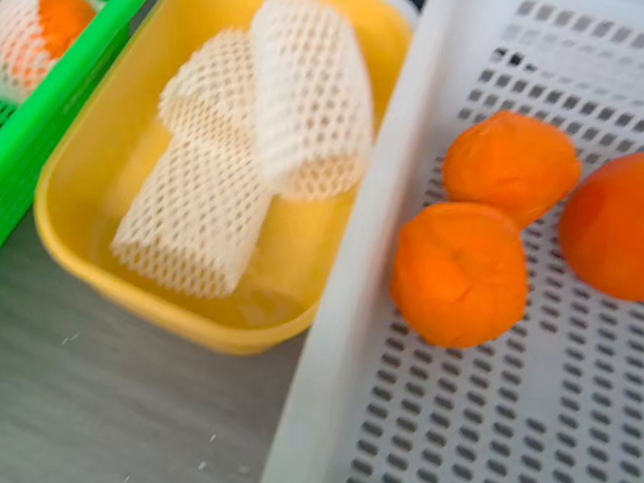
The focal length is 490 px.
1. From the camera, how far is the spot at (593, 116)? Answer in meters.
Looks like 0.349 meters.
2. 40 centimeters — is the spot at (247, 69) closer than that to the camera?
Yes
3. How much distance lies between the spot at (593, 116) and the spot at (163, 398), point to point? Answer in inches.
12.2 inches
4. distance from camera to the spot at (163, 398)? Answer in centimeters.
The spot at (163, 398) sits about 25.7 centimeters away.
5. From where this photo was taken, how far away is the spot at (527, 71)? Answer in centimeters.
33.8 centimeters from the camera.
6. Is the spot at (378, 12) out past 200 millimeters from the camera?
Yes
